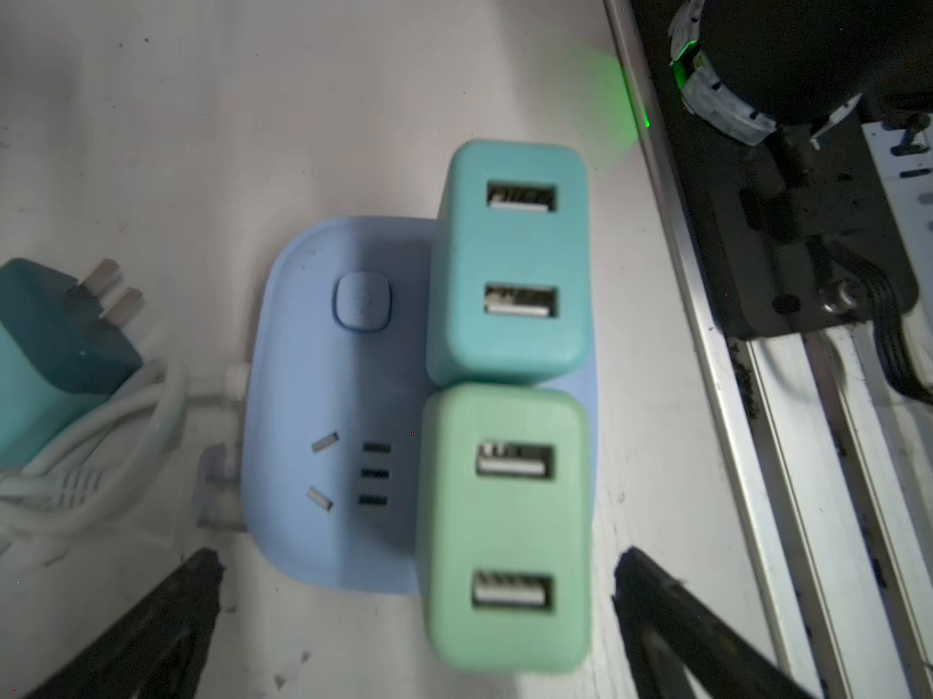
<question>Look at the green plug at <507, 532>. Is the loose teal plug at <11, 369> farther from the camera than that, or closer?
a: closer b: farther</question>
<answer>b</answer>
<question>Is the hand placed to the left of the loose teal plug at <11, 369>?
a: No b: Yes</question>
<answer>a</answer>
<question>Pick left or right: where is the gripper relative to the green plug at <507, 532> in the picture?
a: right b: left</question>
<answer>b</answer>
